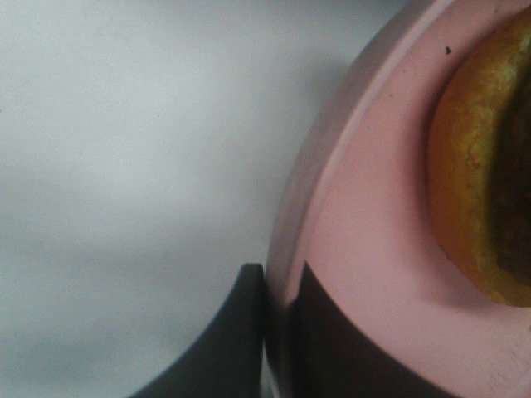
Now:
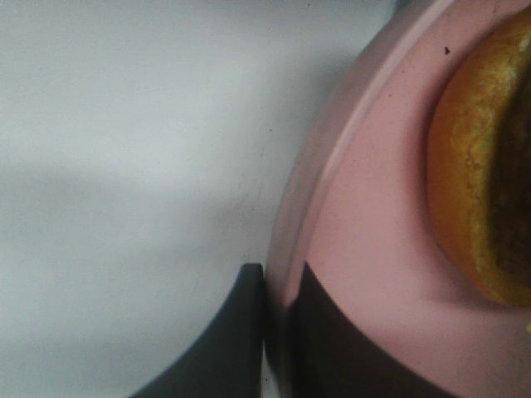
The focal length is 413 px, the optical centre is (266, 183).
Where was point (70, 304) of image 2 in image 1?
[208, 214]
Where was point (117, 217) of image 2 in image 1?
[250, 155]
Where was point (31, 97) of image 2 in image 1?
[216, 53]
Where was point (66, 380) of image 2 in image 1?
[194, 273]
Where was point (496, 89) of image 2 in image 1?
moved
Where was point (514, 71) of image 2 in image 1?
moved
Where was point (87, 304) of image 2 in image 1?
[219, 217]
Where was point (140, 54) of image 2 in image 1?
[287, 35]
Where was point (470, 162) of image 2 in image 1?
moved
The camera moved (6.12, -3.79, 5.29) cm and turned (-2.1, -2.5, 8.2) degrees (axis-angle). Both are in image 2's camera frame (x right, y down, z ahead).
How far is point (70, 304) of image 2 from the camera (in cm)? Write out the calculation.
In image 1: (208, 214)
Lens distortion: small
Corrected for the turn = (208, 214) rotated by (2.1, 2.5, -8.2) degrees = (230, 205)
Disparity in x = 230 - 70 = 160 px
Pixels from centre = 230 - 266 = -36 px
Depth = (focal length * move right - pixels from centre * move ahead) / disparity = (413 * 6.12 - (-36) * 5.29) / 160 = (2527.56 - (-190.44)) / 160 = 2718 / 160 = 17.0 cm
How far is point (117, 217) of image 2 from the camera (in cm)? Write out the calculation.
In image 1: (250, 155)
Lens distortion: small
Corrected for the turn = (250, 155) rotated by (2.1, 2.5, -8.2) degrees = (263, 141)
Disparity in x = 263 - 117 = 146 px
Pixels from centre = 263 - 266 = -3 px
Depth = (focal length * move right - pixels from centre * move ahead) / disparity = (413 * 6.12 - (-3) * 5.29) / 146 = (2527.56 - (-15.87)) / 146 = 2543.43 / 146 = 17.4 cm
